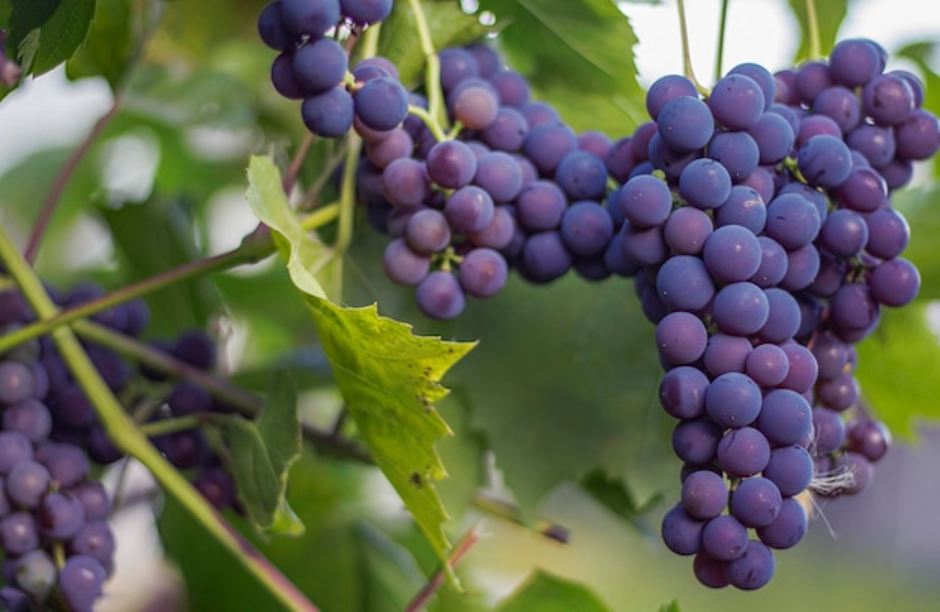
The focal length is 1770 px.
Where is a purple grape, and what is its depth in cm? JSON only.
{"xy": [733, 399], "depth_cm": 48.6}
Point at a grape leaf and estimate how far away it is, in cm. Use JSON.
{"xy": [371, 366], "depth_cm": 53.2}
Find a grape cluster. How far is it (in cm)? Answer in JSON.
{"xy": [771, 287], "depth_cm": 51.0}
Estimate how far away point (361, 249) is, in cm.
61.2
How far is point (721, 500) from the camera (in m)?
0.489
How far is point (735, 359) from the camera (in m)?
0.497
